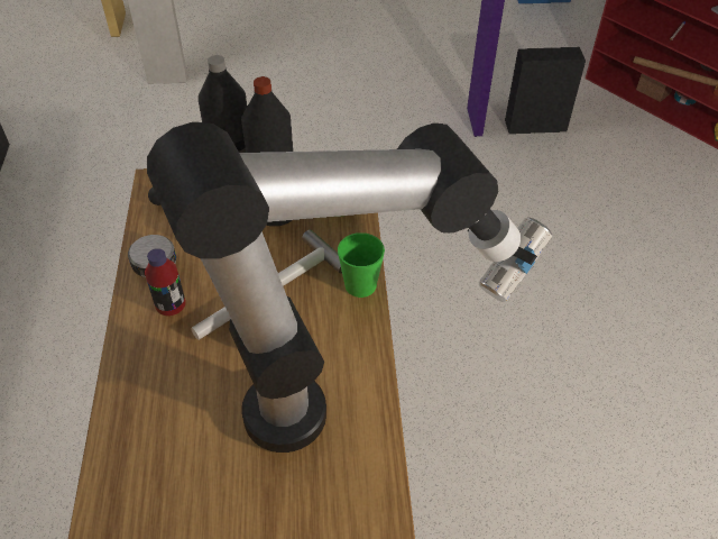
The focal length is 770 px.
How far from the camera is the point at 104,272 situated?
2.442m

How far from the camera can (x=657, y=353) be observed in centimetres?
225.0

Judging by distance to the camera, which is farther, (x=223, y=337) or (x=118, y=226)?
(x=118, y=226)

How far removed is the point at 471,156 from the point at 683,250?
176.8 cm

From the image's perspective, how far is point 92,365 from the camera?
221.3 centimetres

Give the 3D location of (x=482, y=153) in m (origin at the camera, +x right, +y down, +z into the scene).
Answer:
(0.455, -0.426, 2.825)

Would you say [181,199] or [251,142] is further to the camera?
[251,142]

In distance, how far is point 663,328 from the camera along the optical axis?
2.309 meters

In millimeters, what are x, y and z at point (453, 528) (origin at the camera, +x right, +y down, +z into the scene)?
(235, 640, 1906)

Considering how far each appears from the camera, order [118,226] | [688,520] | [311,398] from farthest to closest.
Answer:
[118,226], [688,520], [311,398]

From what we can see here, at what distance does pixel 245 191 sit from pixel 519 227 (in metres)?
0.570

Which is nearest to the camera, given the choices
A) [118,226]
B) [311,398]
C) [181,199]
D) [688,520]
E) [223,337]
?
[181,199]

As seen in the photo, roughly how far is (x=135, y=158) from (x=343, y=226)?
5.001 feet

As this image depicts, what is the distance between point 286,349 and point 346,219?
55.2 centimetres

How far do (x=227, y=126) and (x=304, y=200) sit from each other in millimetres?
605

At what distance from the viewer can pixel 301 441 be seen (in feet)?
3.900

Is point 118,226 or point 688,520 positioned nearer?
point 688,520

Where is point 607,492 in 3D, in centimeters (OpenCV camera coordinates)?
(63.6, 57.0, 196.9)

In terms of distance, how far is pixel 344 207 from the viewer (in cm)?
91.4

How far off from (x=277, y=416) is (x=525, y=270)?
1.452 ft

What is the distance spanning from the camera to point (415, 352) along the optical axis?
2249 mm

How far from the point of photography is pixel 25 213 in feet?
8.562

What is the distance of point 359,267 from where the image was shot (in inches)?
52.24
